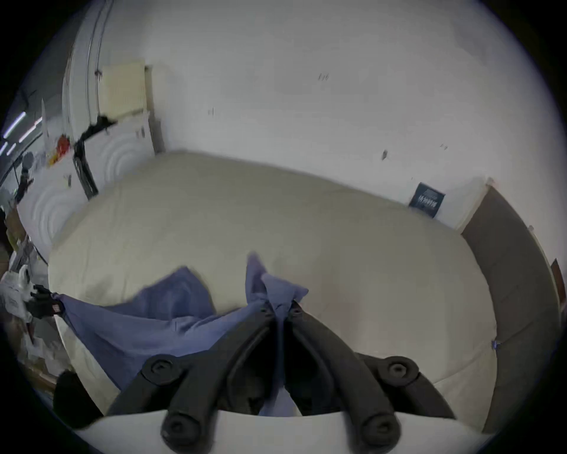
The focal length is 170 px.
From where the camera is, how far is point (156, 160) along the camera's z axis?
89.6cm

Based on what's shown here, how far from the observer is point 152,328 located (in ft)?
0.738

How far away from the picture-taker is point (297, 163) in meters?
0.844

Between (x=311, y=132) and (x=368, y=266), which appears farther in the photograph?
(x=311, y=132)

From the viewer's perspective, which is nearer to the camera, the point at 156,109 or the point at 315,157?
the point at 315,157

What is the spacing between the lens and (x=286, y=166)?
0.859m

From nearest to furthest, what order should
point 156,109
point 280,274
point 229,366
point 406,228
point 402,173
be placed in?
point 229,366 → point 280,274 → point 406,228 → point 402,173 → point 156,109

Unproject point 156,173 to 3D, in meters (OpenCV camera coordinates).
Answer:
(-0.712, -0.301, 0.736)

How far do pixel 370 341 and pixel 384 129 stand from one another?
0.780 metres

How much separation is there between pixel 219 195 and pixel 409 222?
772 mm

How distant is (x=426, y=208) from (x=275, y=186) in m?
0.791

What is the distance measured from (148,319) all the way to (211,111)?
107.4cm

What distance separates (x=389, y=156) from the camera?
24.98 inches

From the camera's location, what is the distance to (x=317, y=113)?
647mm

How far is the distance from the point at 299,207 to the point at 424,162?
2.144ft

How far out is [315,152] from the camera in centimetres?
77.2

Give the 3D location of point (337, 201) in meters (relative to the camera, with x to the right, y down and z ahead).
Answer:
(0.208, -0.099, 0.624)

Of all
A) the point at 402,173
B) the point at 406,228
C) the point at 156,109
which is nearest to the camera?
the point at 406,228

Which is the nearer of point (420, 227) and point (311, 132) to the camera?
point (420, 227)

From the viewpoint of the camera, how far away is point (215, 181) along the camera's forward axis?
0.673 meters

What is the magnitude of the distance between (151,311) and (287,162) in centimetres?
86.1

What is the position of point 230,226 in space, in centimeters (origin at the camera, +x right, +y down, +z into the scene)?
(-15.6, -0.2, 47.6)

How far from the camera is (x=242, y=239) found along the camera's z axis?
0.445 m
